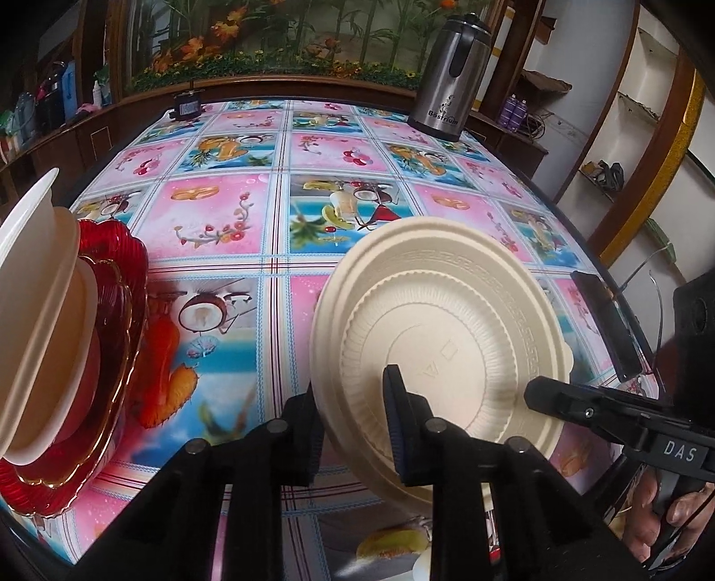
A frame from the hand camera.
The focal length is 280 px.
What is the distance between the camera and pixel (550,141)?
Approximately 1177 mm.

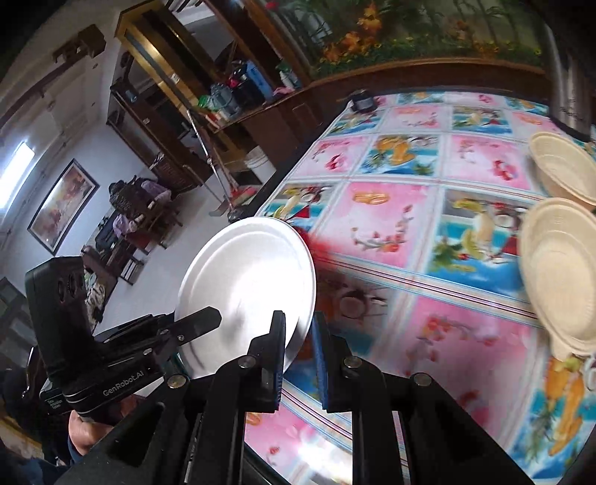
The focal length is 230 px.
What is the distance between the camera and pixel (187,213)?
Approximately 3017 mm.

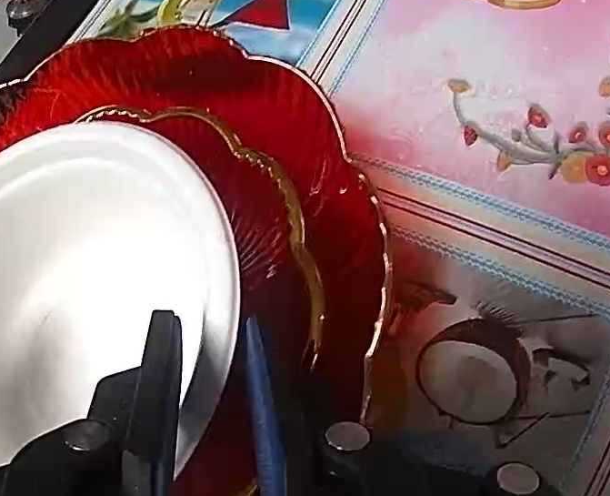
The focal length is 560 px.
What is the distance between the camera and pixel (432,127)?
Approximately 187 mm.

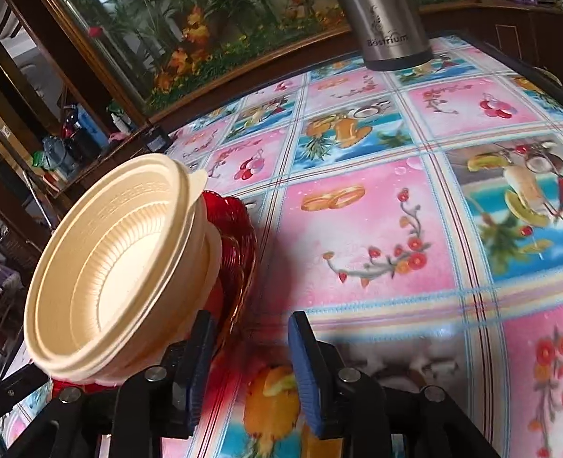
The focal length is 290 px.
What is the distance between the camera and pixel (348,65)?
Approximately 482 mm.

